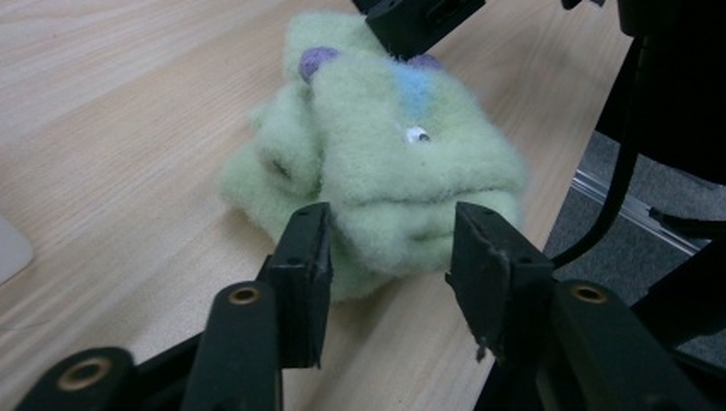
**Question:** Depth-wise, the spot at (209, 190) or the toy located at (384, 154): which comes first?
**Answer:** The toy located at (384, 154).

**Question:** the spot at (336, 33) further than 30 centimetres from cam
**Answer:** No.

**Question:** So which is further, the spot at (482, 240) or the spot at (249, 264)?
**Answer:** The spot at (249, 264).

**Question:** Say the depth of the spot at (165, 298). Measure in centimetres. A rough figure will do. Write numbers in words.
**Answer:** Twelve centimetres.

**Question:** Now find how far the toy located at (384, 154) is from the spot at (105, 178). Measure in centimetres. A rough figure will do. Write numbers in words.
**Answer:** Eleven centimetres.

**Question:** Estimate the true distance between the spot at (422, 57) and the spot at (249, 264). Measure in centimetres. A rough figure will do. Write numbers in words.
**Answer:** Ten centimetres.

